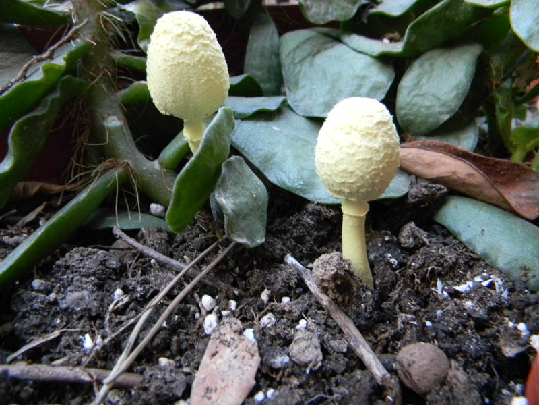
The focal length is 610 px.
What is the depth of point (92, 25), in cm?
21.5
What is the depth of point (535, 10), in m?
0.18
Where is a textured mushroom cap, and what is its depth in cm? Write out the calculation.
Location: (185, 67)
Endpoints: (176, 11), (195, 118)
Apparent size = √((195 - 176)² + (118 - 11)²) = 109 px
True size ≈ 3.0 cm
Depth = focal length · true size / apparent size = 610 · 3.0 / 109 = 16.8 cm
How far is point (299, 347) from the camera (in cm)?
16.2
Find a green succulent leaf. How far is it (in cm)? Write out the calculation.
Location: (200, 171)
Endpoints: (173, 231), (231, 109)
Apparent size = √((231 - 173)² + (231 - 109)²) = 135 px
True size ≈ 3.9 cm
Depth = focal length · true size / apparent size = 610 · 3.9 / 135 = 17.6 cm
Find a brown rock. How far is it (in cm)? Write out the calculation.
Location: (422, 366)
Endpoints: (397, 360), (447, 372)
Apparent size = √((447 - 397)² + (372 - 360)²) = 51 px
True size ≈ 1.3 cm
Depth = focal length · true size / apparent size = 610 · 1.3 / 51 = 15.5 cm
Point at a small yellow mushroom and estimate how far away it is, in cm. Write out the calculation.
Location: (357, 167)
Endpoints: (356, 274), (358, 97)
Apparent size = √((358 - 356)² + (274 - 97)²) = 177 px
True size ≈ 4.7 cm
Depth = focal length · true size / apparent size = 610 · 4.7 / 177 = 16.2 cm
